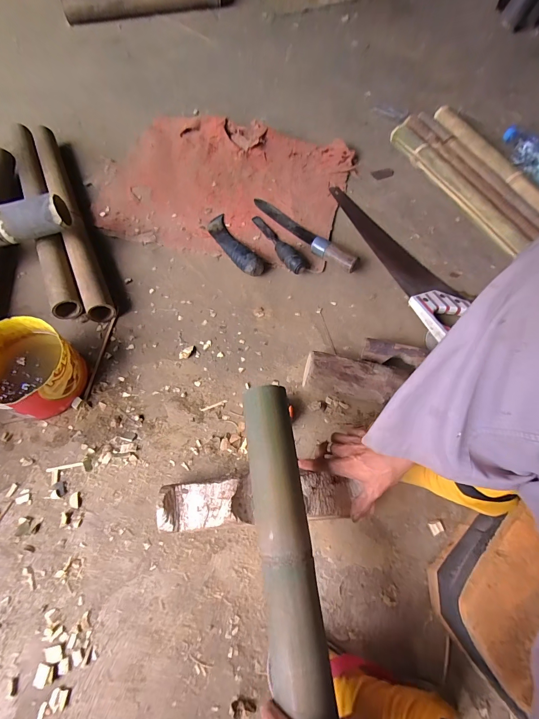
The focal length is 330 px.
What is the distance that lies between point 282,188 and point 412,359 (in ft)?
1.729

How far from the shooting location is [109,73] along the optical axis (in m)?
1.131

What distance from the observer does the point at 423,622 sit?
459mm

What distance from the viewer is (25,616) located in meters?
0.441

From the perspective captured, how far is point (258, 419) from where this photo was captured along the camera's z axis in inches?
16.31

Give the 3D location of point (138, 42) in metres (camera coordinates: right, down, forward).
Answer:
(-0.457, -1.106, 1.143)

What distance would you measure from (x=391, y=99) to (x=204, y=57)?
0.664m

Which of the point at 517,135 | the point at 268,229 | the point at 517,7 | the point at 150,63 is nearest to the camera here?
the point at 268,229

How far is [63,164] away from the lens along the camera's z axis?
825 millimetres

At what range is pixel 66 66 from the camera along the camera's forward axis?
114.1 centimetres

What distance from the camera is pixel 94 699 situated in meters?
0.410

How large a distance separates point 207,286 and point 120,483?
0.409 m

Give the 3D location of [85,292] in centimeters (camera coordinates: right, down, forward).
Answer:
(-35.0, -12.7, 62.3)

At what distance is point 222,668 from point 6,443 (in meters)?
0.474

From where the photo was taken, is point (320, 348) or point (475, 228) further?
point (475, 228)

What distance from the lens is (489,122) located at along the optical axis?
0.890m

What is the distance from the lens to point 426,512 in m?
0.510

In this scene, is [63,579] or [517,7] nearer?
[63,579]

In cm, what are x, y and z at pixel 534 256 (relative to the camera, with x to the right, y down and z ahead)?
(13.9, -5.4, 17.1)

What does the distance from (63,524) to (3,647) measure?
148mm

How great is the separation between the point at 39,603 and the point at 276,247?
713mm

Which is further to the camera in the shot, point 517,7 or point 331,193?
point 517,7

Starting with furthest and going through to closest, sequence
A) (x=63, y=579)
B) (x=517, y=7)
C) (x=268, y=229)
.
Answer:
(x=517, y=7) → (x=268, y=229) → (x=63, y=579)
